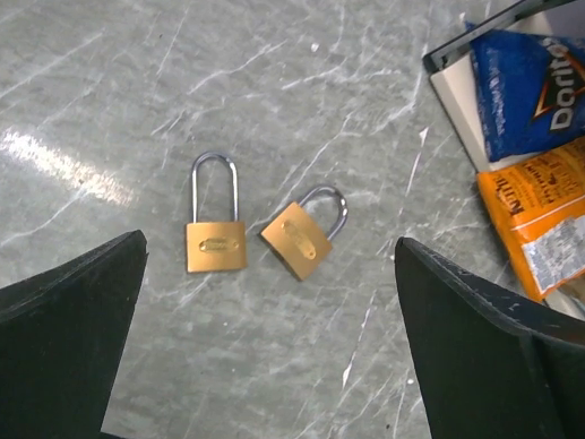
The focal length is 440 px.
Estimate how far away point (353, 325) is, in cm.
48.3
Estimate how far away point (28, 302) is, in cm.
8.6
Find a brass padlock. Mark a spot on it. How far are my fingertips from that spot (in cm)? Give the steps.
Where the fingertips would meet: at (269, 243), depth ≈ 14.9 cm
Brass padlock: at (214, 243), depth ≈ 41.3 cm
Ahead = object depth − fingertip depth = 41.3 − 14.9 = 26.4 cm
Right of the fingertips ≈ -6.2 cm
Down from the fingertips ≈ 3.2 cm
Total distance = √(ahead² + right² + down²) = √(26.4² + (-6.2)² + 3.2²) = 27.3 cm
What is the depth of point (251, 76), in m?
0.468
